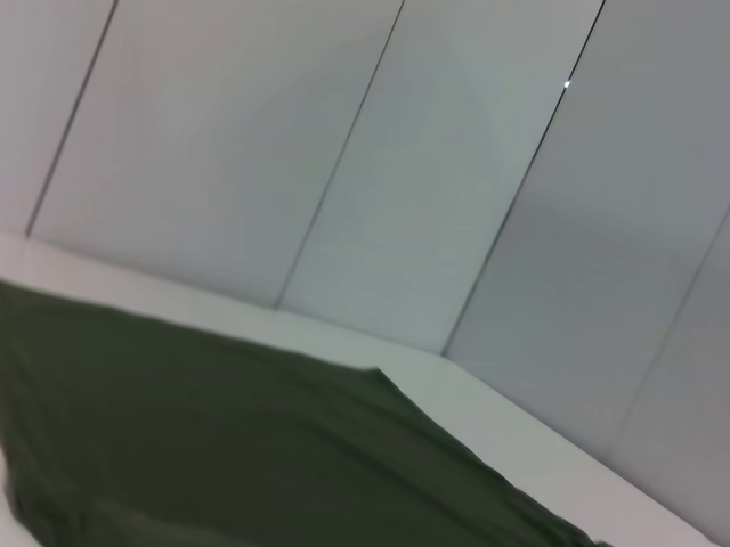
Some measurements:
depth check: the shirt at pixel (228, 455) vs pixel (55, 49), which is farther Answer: pixel (55, 49)
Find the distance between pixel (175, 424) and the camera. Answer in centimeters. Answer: 54.0
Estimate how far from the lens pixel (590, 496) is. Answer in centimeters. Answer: 84.2
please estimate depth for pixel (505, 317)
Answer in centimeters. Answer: 123.2
